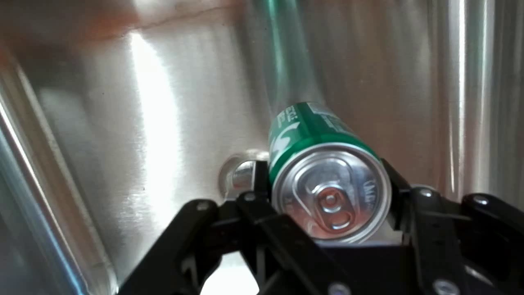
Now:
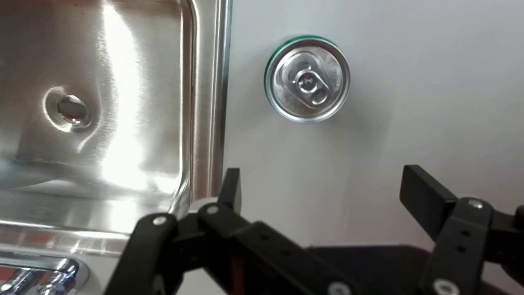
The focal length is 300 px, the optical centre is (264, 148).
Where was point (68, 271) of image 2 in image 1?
out of view
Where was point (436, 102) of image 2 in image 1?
out of view
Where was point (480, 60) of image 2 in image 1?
out of view
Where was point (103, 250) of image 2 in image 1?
out of view
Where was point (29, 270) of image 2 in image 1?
out of view
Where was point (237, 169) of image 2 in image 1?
moved
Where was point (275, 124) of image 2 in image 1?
out of view
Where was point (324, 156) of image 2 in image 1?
out of view
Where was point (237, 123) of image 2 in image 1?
out of view
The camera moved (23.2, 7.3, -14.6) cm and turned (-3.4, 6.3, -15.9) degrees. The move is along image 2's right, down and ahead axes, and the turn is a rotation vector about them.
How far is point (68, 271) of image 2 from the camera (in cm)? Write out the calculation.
In image 1: out of view, so can't triangulate
Depth by eye ≈ 43.2 cm
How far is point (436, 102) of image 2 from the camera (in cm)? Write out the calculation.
In image 1: out of view, so can't triangulate
Depth by eye ≈ 29.8 cm
